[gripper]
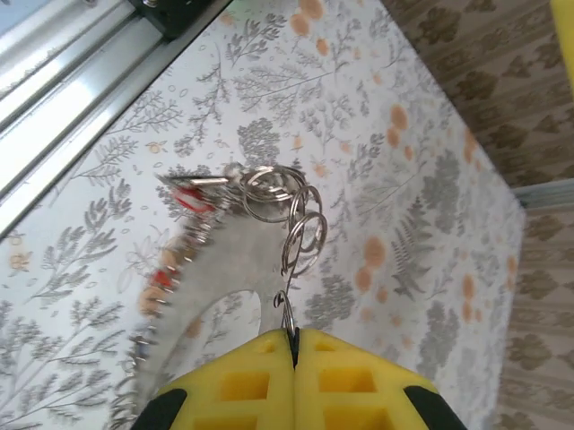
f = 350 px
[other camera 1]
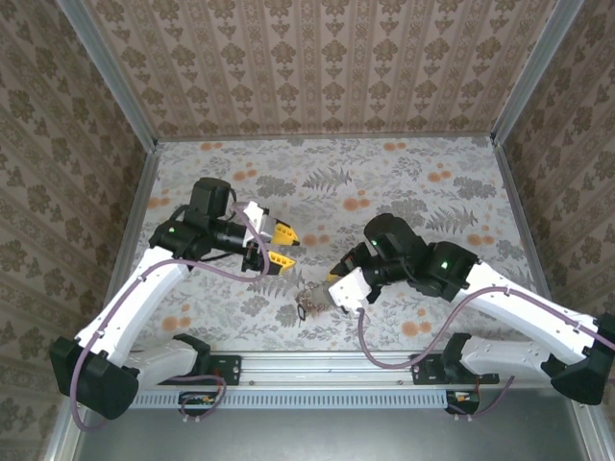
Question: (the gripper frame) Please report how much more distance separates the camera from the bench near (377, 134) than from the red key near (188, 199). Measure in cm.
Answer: 17.4

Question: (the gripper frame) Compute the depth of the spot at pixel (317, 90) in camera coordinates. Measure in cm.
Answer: 43.4

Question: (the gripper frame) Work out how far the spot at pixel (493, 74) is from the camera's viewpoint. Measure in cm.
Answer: 64.1

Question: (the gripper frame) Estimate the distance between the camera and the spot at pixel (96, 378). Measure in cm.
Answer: 25.8

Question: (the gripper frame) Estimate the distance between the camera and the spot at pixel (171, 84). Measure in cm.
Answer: 32.3

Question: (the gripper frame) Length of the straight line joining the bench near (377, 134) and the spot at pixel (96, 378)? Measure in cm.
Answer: 42.6

